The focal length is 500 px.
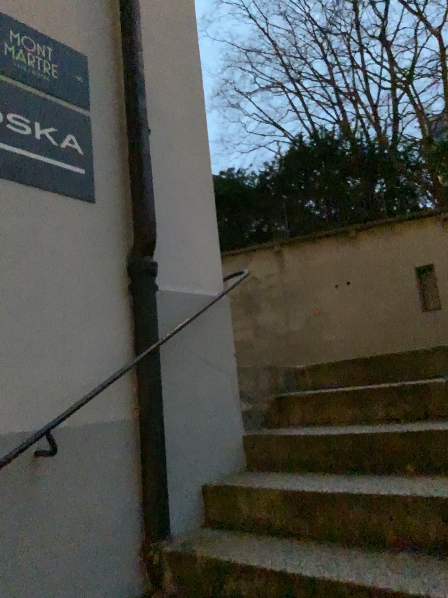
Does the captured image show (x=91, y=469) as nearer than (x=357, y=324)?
Yes

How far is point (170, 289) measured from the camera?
92.4 inches

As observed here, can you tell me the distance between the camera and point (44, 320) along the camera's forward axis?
6.03 feet

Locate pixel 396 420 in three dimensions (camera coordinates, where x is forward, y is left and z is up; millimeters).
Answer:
(2213, -769, -566)

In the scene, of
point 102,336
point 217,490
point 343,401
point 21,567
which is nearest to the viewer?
point 21,567

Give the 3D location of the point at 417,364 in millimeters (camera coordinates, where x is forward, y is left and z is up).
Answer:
(2496, -973, -358)

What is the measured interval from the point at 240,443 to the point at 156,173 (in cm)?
140

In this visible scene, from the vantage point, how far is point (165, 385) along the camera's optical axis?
221 centimetres

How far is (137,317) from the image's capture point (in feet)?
7.17

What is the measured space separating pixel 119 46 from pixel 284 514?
226cm

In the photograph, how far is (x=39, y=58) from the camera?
2.06m

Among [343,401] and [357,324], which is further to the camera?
[357,324]

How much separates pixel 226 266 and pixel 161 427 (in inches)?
43.0

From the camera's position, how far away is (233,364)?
8.50 ft

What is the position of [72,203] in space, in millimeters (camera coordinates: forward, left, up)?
(2035, 613, 363)

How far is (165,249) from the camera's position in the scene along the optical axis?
2387 mm

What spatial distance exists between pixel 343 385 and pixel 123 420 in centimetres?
124

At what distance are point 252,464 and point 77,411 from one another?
96cm

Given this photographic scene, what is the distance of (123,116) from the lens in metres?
2.38

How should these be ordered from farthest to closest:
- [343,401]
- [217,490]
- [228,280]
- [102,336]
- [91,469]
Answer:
[228,280]
[343,401]
[217,490]
[102,336]
[91,469]

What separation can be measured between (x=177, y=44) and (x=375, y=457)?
237cm

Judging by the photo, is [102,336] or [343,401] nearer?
[102,336]

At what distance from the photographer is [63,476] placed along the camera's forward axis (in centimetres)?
178
